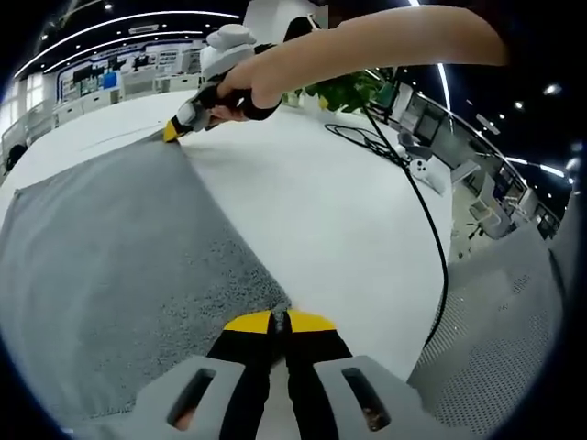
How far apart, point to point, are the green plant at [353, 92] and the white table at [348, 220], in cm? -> Around 50.8 centimetres.
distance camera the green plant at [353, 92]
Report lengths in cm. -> Around 48.9 centimetres.
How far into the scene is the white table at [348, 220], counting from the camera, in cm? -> Around 22.9 centimetres.
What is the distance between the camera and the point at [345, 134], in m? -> Around 0.559 metres.
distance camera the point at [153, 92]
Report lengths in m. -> Around 1.542 metres.
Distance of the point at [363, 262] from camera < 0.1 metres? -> No.
